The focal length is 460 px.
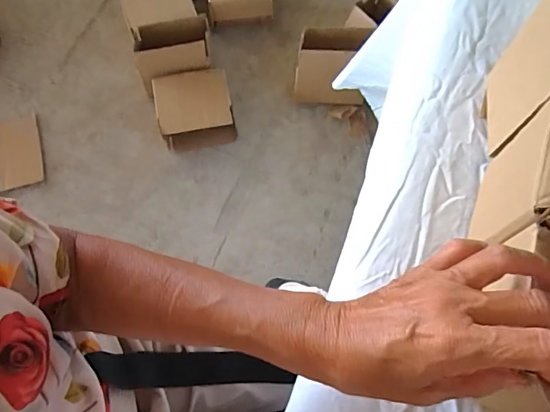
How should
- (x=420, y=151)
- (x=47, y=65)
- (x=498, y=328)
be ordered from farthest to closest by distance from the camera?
(x=47, y=65) → (x=420, y=151) → (x=498, y=328)

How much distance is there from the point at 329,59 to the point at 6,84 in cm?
88.1

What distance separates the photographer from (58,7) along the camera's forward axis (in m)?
1.270

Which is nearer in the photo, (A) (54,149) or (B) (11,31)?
(A) (54,149)

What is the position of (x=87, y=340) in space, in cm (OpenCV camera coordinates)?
(-15.9, 11.4, 37.8)

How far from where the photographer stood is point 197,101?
1.080 meters

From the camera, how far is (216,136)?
1.116 metres

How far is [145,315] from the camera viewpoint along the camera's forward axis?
302 mm

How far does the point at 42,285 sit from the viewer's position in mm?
288

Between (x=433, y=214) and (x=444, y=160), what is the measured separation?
0.057 meters

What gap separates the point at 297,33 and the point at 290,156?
0.443 m

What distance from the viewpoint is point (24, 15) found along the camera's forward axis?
1.301 m

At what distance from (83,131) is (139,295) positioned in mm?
967

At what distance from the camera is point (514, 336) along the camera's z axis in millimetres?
227

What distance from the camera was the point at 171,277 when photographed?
0.309 m

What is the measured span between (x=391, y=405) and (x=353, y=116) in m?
0.920

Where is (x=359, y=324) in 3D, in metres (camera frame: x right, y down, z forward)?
(0.047, 0.067, 0.264)

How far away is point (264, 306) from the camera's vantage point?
0.289 meters

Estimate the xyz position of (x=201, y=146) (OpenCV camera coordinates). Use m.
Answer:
(-0.185, -0.150, 1.129)

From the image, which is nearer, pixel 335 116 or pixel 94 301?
pixel 94 301

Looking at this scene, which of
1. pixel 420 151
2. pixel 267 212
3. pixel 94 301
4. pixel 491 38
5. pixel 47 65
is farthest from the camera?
pixel 47 65

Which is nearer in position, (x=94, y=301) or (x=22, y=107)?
(x=94, y=301)

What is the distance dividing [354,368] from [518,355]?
0.078 metres
